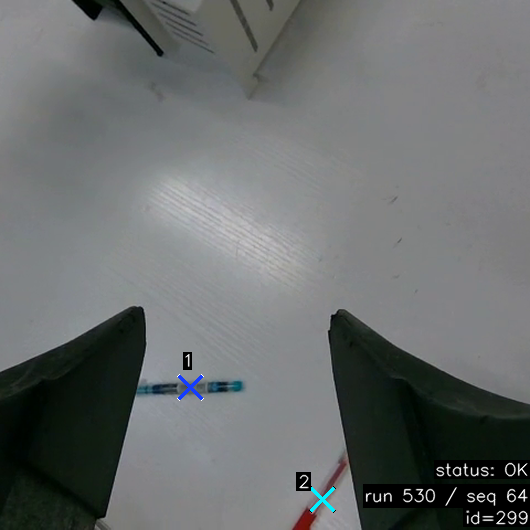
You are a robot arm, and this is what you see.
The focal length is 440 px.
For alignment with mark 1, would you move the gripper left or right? left
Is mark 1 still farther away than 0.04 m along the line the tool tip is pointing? yep
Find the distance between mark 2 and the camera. 0.361 m
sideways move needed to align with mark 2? right 0.065 m
